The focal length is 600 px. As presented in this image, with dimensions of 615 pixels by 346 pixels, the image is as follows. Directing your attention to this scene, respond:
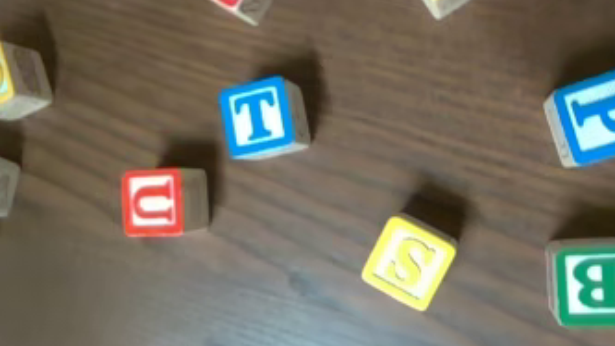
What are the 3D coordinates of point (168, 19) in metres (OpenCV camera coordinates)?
(-0.070, -0.077, 0.306)

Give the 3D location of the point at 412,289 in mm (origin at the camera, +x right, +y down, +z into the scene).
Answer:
(43, 48, 243)

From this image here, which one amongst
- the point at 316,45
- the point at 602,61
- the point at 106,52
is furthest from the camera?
the point at 106,52

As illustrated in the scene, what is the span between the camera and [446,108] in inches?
10.62

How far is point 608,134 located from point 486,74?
6.0 cm

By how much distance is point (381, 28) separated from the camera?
27.8 cm

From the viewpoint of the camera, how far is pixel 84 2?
12.55 inches

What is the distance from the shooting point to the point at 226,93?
26.5cm

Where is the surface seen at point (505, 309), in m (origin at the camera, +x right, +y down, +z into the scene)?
(0.087, 0.060, 0.262)

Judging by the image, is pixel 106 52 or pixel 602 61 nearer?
pixel 602 61

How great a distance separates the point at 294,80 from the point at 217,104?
0.135ft

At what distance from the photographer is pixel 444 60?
10.64 inches

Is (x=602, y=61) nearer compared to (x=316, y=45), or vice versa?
(x=602, y=61)

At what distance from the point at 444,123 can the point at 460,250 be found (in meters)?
0.057

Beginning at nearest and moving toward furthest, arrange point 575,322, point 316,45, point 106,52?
point 575,322 < point 316,45 < point 106,52

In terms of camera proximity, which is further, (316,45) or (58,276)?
(58,276)

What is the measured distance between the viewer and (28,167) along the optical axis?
32.7 centimetres

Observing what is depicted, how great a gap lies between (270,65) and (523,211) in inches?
5.28

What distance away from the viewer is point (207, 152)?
29.9cm

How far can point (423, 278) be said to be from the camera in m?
0.242

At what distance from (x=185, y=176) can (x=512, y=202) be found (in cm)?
14.6

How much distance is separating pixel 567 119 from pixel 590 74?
1.52 inches

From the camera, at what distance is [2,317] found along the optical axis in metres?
0.332
